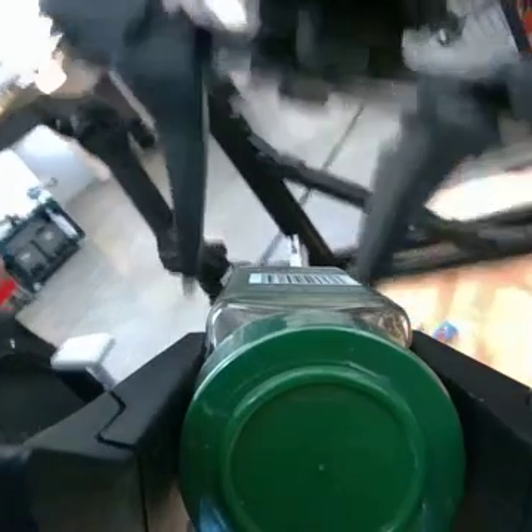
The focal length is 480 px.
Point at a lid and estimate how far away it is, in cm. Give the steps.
Location: (324, 418)
Edges: (183, 423), (458, 423)
Apparent size = 458 - 183 = 275 px
Actual size ≈ 4.1 cm
Distance from the camera = focal length · actual size / apparent size = 480 · 4.1 / 275 = 7.2 cm
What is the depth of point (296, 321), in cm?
7.9
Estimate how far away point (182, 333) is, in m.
2.76
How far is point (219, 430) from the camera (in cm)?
7.1
